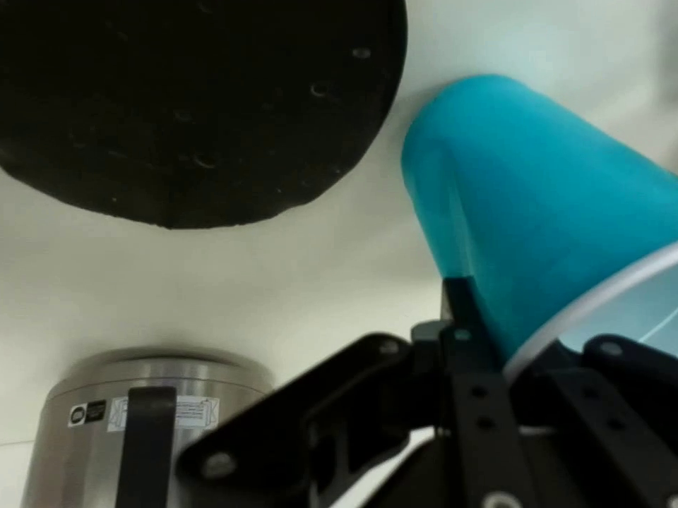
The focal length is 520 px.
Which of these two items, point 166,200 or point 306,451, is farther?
point 166,200

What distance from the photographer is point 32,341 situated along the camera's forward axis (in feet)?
1.155

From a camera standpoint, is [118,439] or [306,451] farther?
[118,439]

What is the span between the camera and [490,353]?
0.393 feet

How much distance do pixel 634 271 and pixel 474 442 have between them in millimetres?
49

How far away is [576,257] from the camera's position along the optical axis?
0.113 metres

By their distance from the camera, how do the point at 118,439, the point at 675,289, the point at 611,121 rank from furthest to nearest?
the point at 118,439
the point at 611,121
the point at 675,289

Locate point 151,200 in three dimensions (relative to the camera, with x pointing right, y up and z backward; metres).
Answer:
(-0.082, 0.023, -0.233)

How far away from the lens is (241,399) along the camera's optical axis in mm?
370

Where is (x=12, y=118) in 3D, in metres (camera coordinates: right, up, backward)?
(-0.116, 0.049, -0.193)

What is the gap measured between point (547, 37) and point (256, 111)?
11.0 centimetres

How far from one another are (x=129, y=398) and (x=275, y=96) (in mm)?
183

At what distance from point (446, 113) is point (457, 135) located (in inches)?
0.65

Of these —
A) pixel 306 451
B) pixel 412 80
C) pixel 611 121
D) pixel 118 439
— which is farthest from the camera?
pixel 118 439

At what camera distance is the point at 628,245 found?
10.7 centimetres

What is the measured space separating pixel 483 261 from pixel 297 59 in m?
0.096

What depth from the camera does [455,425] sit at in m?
0.087

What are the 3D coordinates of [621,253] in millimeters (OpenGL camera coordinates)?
(60, 0, -106)

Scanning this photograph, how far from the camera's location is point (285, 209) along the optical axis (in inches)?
9.72

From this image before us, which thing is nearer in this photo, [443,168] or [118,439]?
[443,168]

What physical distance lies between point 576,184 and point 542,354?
0.148 ft

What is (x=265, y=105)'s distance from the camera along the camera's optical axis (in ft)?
0.636

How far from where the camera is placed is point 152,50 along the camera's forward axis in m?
0.174
